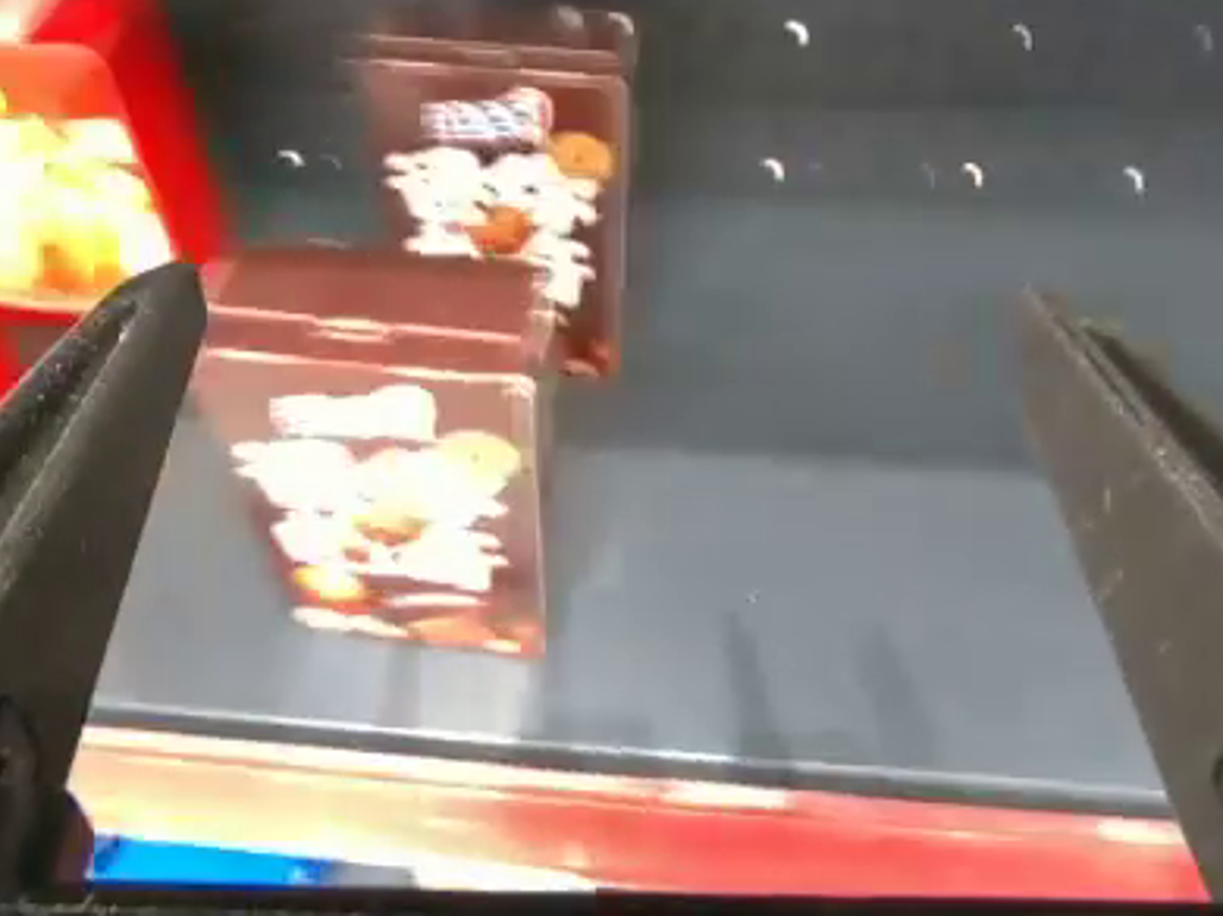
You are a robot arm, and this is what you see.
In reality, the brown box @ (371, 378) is 3 inches wide.
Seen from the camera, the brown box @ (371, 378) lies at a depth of 10 inches.
